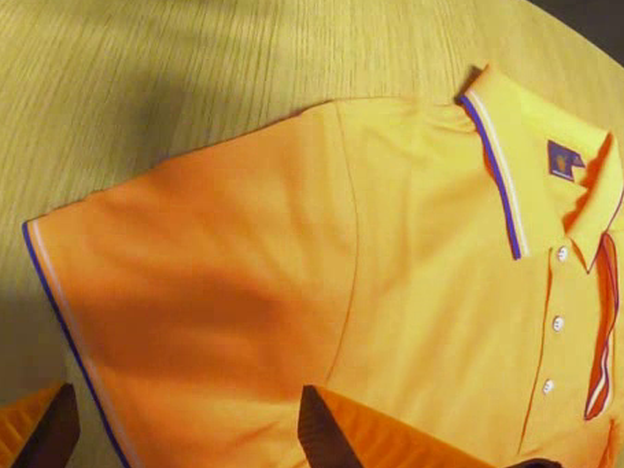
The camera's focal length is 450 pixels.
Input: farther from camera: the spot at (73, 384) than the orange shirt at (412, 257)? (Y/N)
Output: N
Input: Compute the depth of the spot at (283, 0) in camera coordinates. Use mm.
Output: 214
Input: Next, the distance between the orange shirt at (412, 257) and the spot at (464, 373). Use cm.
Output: 7.7
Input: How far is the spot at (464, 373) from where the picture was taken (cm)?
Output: 21.2
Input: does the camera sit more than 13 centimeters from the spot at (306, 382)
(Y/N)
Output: Y
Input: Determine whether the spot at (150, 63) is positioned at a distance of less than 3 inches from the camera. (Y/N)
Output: N
